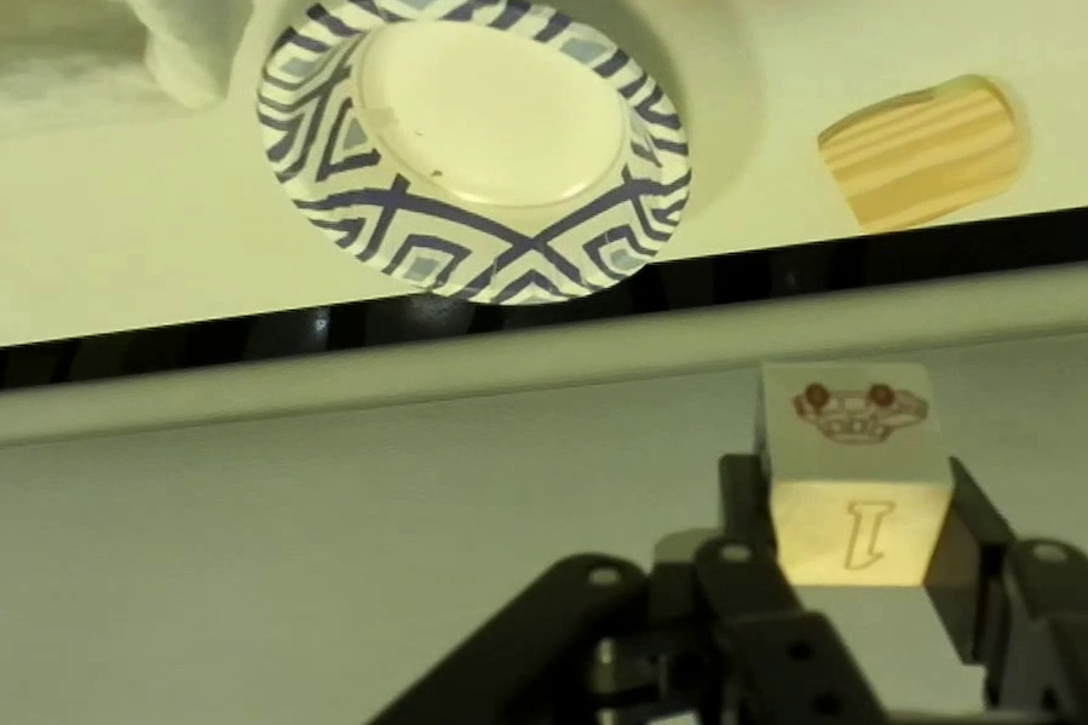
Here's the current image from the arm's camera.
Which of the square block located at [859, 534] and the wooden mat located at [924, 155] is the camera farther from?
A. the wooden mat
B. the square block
A.
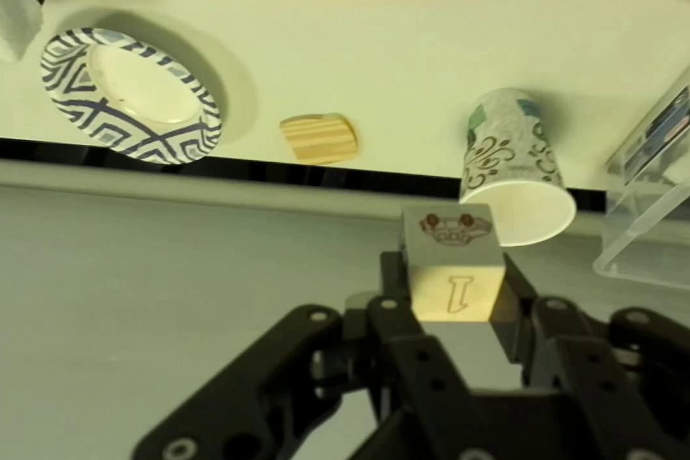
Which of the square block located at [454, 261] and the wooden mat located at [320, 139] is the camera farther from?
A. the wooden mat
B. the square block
A.
